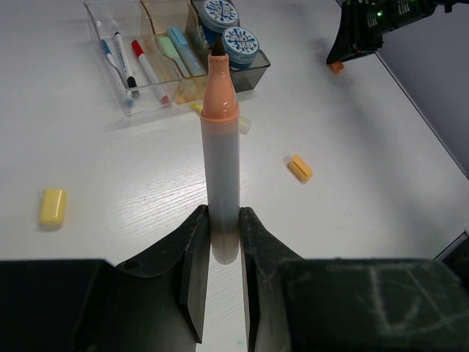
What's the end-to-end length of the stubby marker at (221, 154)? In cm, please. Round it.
Roughly 10 cm at its longest.

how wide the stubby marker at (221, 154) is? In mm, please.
I'd put it at 15 mm.

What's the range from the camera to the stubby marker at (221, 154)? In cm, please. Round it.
11 cm, roughly.

